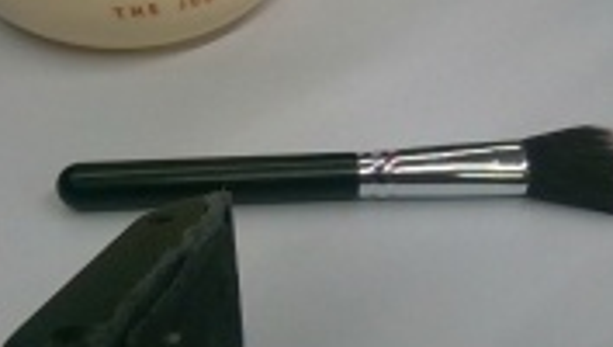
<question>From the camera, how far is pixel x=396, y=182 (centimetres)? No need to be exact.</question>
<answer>20 cm</answer>
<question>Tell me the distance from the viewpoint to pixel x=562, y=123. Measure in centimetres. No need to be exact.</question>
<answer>22 cm</answer>
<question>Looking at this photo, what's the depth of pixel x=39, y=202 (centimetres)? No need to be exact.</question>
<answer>21 cm</answer>
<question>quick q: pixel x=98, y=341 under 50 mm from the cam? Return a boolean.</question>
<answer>False</answer>
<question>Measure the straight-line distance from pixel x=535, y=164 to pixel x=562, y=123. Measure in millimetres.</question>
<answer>29 mm</answer>
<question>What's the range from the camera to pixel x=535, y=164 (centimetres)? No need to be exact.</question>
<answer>20 cm</answer>
